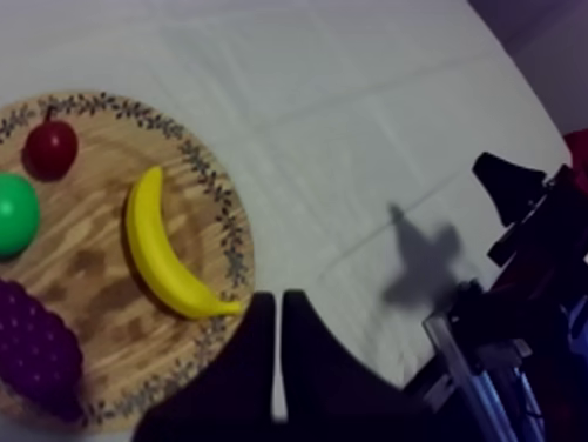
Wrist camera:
<question>Of the surface at (181, 253) and the surface at (446, 279), which one is farther from the camera?</question>
<answer>surface at (446, 279)</answer>
<question>am i right that the surface at (61, 59) is further from camera than the banana at (155, 249)</question>
<answer>Yes</answer>
<question>How long would a straight line from the banana at (155, 249) to the board at (89, 253) be in centimeters?</question>
<answer>6.7</answer>
